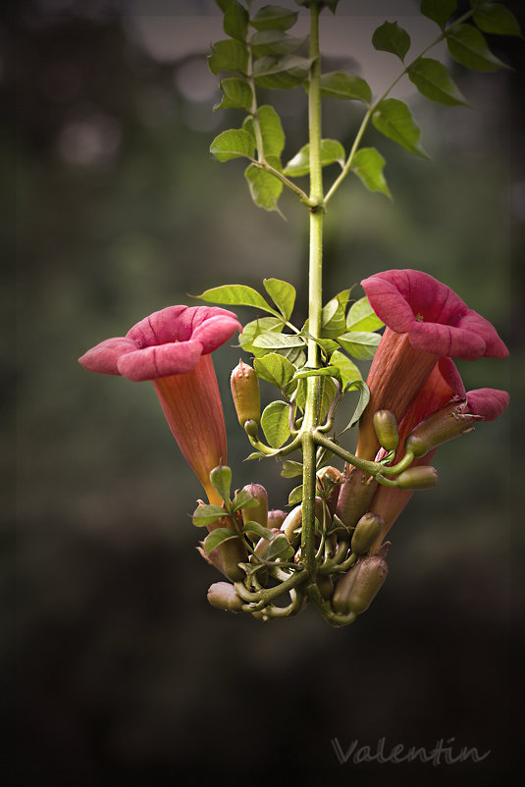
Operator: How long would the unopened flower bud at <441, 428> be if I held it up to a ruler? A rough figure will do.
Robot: 2 centimetres
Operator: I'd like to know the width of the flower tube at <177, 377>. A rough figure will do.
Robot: 5 centimetres
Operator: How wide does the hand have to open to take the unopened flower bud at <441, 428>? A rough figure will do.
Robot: 1 centimetre
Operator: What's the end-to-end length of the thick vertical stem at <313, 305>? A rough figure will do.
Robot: 18 centimetres
